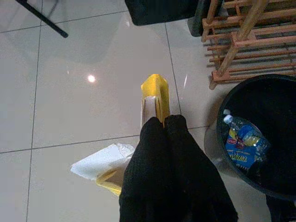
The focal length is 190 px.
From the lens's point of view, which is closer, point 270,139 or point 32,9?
point 270,139

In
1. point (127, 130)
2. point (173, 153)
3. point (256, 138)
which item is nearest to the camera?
point (173, 153)

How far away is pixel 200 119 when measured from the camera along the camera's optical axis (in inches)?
27.38

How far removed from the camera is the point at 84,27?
85.8cm

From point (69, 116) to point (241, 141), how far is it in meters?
0.65

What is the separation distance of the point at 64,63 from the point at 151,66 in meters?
0.39

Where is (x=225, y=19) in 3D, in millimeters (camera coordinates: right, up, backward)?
(269, 320, -657)

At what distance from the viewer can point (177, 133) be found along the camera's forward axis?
7.7cm

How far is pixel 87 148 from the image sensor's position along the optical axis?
2.388 ft

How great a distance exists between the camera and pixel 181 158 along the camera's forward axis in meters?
0.07

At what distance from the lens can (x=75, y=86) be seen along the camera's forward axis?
79.4cm

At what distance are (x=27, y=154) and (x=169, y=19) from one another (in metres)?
0.81

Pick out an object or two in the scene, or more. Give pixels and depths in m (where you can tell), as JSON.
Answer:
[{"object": "white tissue", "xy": [99, 161]}, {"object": "yellow packet", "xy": [156, 93], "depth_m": 0.127}]

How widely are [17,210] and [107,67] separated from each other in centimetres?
65.1

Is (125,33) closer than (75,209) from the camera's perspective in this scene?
No

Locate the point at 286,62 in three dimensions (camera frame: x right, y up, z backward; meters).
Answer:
(0.514, 0.179, -0.698)

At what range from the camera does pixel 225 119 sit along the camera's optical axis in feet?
2.13

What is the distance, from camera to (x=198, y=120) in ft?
2.28
